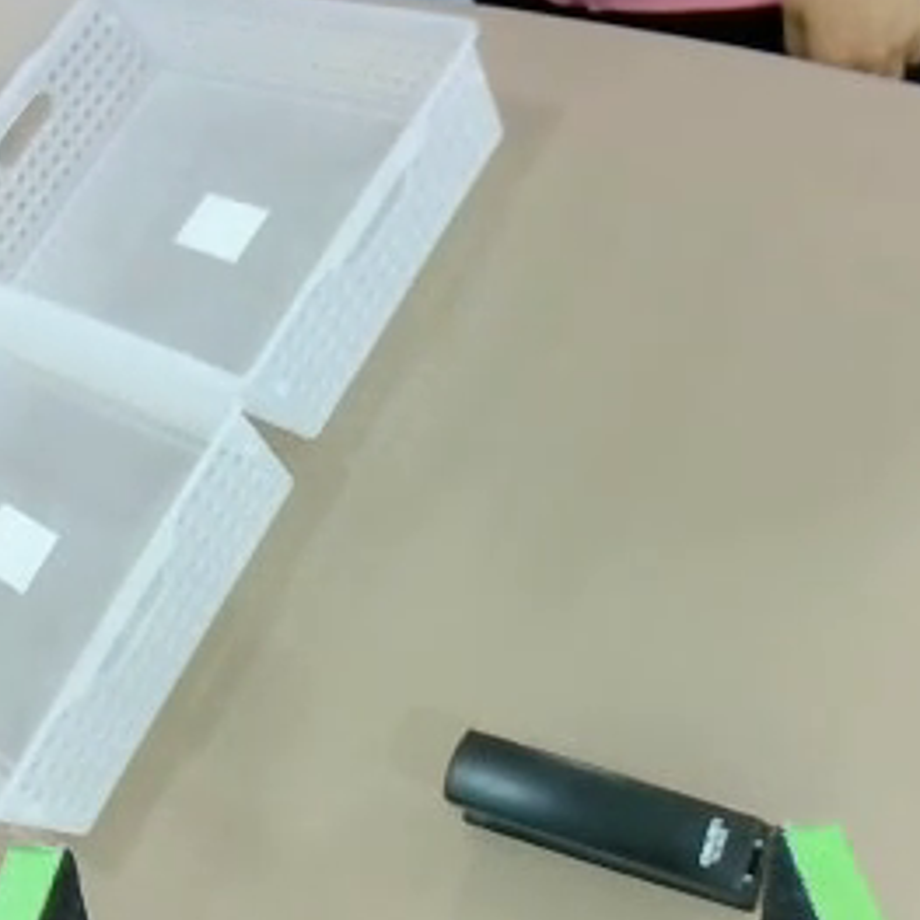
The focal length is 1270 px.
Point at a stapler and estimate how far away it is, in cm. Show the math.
Position in the image: (617, 827)
Edge pixels: (594, 861), (621, 774)
Size in pixels = √((621 − 594)² + (861 − 774)²) = 91 px
True size ≈ 3.2 cm
Depth = focal length × true size / size in pixels = 1270 × 3.2 / 91 = 44.7 cm
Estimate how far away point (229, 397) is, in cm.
54.5
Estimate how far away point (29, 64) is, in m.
0.704
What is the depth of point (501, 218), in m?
0.611
